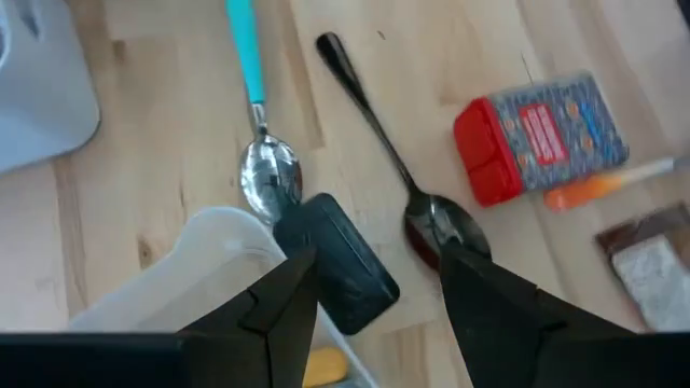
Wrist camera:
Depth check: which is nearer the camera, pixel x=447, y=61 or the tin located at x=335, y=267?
The tin located at x=335, y=267 is the nearer one.

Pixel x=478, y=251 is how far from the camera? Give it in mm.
It's about 208 mm away.

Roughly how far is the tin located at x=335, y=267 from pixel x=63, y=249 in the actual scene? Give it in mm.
Around 186 mm, point to point.

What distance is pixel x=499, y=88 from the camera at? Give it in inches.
Estimated at 10.3 in.

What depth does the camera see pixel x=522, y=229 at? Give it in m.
It's roughly 0.241 m from the lens.

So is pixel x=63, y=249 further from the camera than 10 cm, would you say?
yes

